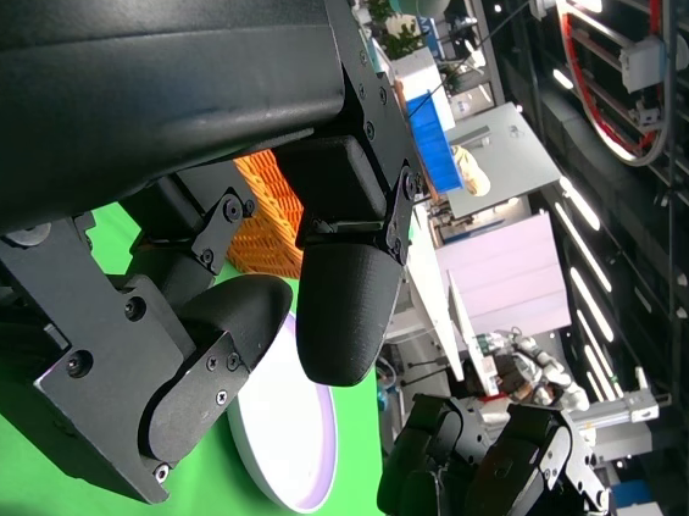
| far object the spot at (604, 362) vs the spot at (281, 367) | spot at (604, 362) |
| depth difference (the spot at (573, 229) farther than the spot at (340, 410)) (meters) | 4.71 |
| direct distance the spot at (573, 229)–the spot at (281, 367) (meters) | 5.54 |
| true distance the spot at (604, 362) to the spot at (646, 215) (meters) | 1.67 |
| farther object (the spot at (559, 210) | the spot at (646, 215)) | spot at (559, 210) |
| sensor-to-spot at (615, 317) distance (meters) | 5.19 |
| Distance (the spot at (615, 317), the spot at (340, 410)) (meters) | 5.46 |
